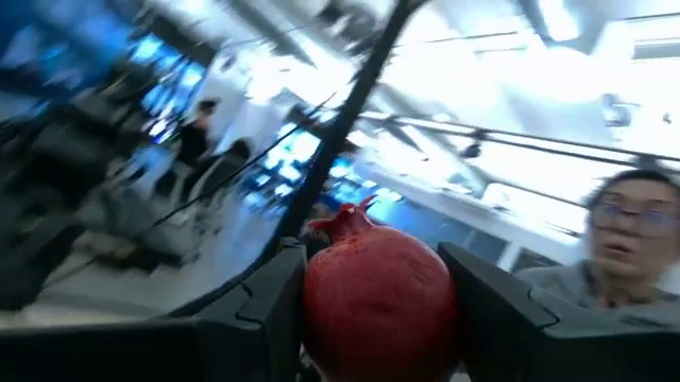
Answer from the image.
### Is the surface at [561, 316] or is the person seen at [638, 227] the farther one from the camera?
The person seen at [638, 227].

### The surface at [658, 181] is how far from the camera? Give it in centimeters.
56.6 centimeters.

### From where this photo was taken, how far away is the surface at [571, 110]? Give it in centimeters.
281.7 centimeters.

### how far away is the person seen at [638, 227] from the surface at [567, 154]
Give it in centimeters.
316.0 centimeters.

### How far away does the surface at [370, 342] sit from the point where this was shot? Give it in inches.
3.0 inches.

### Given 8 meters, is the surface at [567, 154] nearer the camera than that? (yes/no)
Yes.

